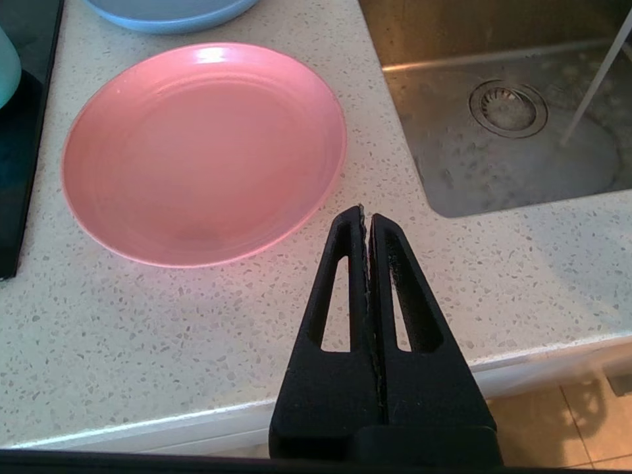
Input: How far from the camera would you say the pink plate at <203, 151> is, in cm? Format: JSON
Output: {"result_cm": 34.7}
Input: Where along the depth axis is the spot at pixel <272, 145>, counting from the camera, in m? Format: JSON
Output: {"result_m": 0.340}
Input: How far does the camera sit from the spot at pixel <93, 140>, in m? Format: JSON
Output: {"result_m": 0.338}
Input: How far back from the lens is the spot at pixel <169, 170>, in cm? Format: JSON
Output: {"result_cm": 33.8}
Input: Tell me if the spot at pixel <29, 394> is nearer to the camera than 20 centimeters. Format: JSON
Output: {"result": false}
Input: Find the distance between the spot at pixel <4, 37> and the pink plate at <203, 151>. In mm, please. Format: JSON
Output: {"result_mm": 186}
